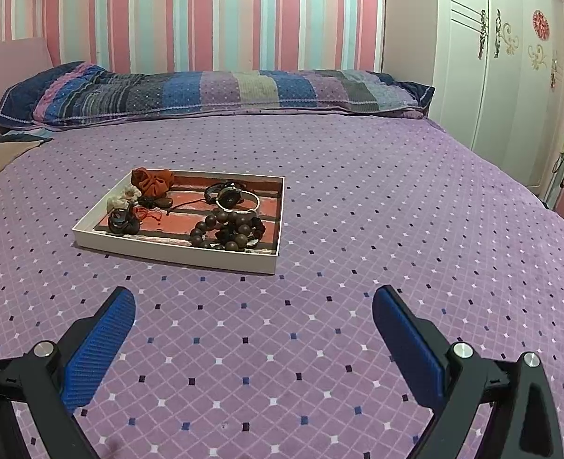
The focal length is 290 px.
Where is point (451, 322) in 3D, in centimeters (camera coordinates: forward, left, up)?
(32.5, -22.8, -12.6)

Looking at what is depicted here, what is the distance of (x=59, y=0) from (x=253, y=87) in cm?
158.2

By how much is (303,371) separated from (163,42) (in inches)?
72.41

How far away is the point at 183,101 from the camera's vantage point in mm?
1049

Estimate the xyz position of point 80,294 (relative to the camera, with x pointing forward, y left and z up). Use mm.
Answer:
(316, 267, -94)

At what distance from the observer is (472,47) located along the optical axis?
1.081 meters

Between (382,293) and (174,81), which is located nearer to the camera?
(382,293)

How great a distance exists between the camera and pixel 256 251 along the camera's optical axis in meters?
0.431

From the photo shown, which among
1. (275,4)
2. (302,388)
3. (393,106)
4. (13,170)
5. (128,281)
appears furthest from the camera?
(275,4)

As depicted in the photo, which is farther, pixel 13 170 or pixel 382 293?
pixel 13 170

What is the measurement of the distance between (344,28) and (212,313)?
1869mm

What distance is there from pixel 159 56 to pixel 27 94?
84.0 centimetres

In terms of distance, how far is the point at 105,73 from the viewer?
125.8cm

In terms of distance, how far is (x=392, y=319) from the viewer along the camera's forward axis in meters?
0.099

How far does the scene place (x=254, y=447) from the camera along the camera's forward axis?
0.201 metres

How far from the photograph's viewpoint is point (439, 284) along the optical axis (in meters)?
0.385

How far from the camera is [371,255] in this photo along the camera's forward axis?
17.34 inches
